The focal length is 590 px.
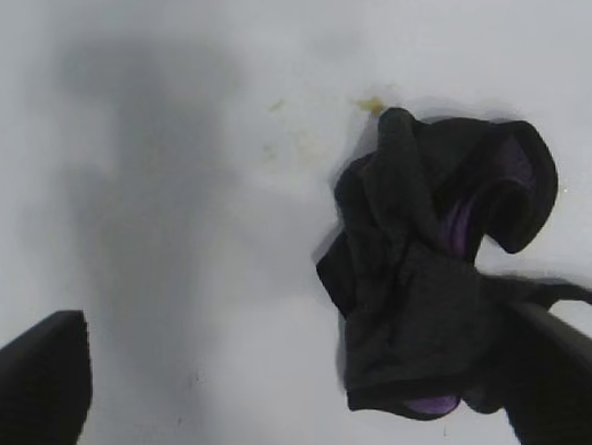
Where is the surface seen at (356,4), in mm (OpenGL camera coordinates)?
(26, 95, -253)

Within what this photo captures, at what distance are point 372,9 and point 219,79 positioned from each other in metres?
0.075

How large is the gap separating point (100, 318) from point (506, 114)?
20.3 cm

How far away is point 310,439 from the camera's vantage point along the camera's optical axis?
0.259m

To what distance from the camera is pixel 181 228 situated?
0.889 ft

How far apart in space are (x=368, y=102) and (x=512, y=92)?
0.058 meters

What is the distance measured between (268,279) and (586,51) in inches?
6.27

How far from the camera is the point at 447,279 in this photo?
228 millimetres

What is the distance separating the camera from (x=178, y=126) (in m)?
0.272

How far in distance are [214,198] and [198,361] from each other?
7.4 cm

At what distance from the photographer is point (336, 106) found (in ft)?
0.837

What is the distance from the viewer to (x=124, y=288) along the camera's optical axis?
0.909ft

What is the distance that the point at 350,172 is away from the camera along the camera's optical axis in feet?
0.829

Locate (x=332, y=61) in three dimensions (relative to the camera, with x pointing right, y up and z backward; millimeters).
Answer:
(16, 71, -255)

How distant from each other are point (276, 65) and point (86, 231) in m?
0.120

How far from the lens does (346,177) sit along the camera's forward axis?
0.253 meters

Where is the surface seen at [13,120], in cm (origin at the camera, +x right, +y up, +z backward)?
(-14.2, 5.1, -29.2)

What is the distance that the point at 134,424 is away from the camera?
10.84 inches
